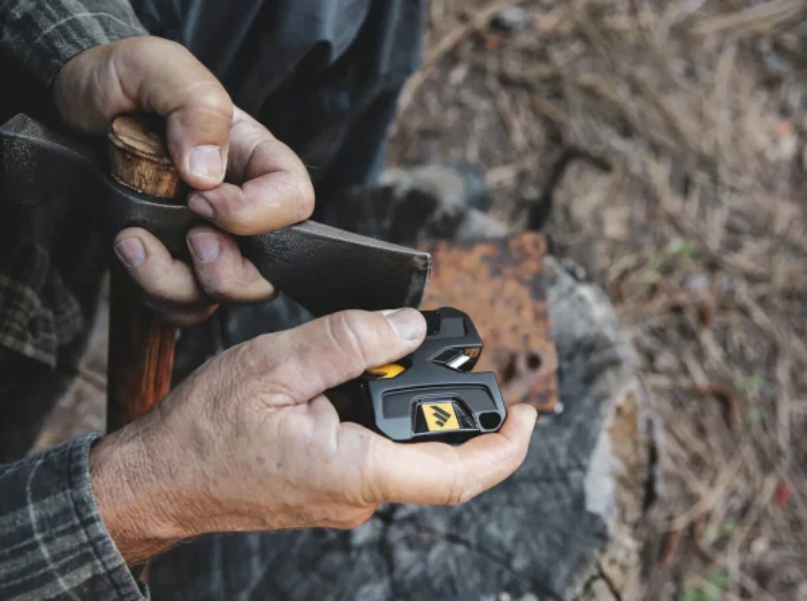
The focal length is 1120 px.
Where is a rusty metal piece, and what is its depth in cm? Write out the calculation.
Pixel: (502, 309)
Endpoints: (468, 242), (552, 412)
Size in pixels = √((552 - 468)² + (412 - 242)²) = 190 px
True size ≈ 9.5 cm
Depth = focal length × true size / size in pixels = 1120 × 9.5 / 190 = 56.0 cm
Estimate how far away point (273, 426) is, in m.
0.361
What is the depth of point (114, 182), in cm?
40.3
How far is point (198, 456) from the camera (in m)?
0.370
